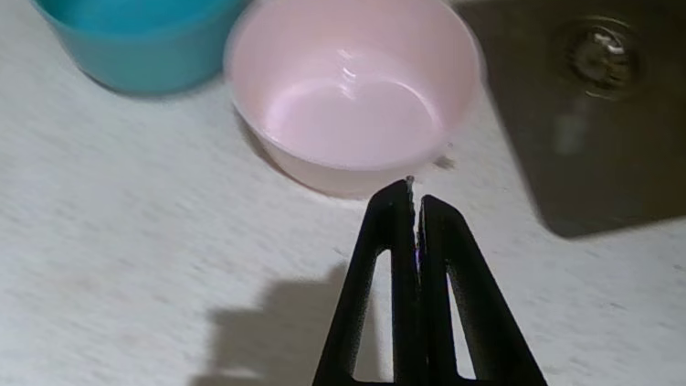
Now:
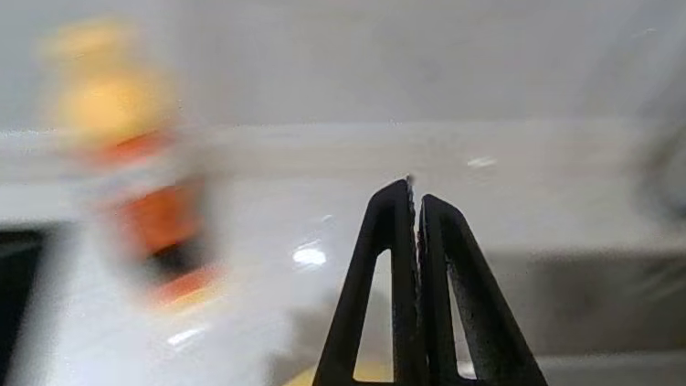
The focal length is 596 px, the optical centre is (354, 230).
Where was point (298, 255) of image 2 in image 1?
out of view
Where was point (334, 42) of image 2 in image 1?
out of view
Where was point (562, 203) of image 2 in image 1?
out of view
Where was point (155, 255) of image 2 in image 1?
out of view
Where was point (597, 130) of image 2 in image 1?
out of view
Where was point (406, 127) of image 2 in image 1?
out of view
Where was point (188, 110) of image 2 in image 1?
out of view
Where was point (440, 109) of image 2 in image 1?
out of view
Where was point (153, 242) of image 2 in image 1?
out of view
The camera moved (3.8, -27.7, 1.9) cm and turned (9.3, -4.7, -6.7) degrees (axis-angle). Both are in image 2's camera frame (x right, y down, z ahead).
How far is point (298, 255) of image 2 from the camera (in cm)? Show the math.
Match in image 1: out of view, so can't triangulate
Estimated depth ≈ 48.1 cm
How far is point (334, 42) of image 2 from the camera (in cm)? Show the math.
Match in image 1: out of view, so can't triangulate
Estimated depth ≈ 45.4 cm
